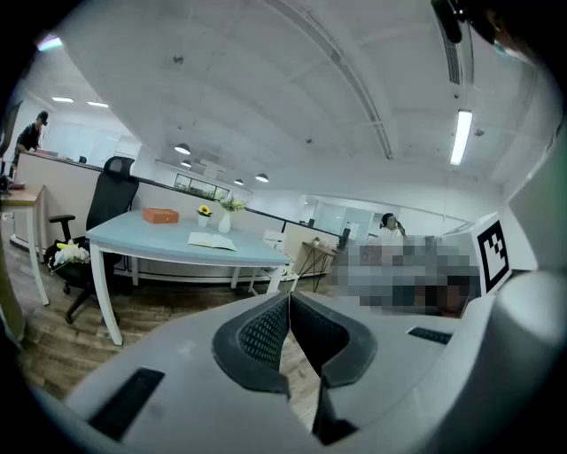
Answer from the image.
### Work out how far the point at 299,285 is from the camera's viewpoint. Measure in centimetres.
About 232.8 centimetres.

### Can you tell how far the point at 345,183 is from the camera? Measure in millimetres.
Somewhere near 3814 millimetres.

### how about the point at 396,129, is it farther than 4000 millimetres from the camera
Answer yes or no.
No.

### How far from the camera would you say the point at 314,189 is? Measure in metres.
That's 4.573 metres.

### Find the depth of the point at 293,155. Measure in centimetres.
That's 487.9 centimetres.

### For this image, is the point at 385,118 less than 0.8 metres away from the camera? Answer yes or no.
No.

